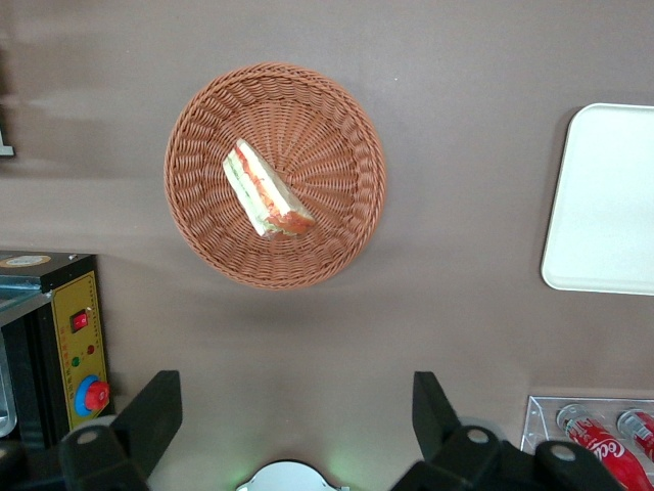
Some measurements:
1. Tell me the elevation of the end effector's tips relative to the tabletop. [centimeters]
The tips are 43.3 cm up.
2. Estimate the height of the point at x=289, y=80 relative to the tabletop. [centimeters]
It's 4.6 cm up.
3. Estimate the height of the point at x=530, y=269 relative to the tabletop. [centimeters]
Its height is 0.0 cm.
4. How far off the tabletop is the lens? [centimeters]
The camera is at 57.8 cm.
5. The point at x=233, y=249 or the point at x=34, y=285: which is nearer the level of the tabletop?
The point at x=233, y=249 is lower.
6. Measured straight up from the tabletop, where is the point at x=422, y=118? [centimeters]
Its height is 0.0 cm.
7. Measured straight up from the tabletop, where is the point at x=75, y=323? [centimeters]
It's 7.3 cm up.
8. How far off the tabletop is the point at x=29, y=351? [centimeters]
It's 13.3 cm up.
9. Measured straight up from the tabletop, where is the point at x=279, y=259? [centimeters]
Its height is 2.0 cm.
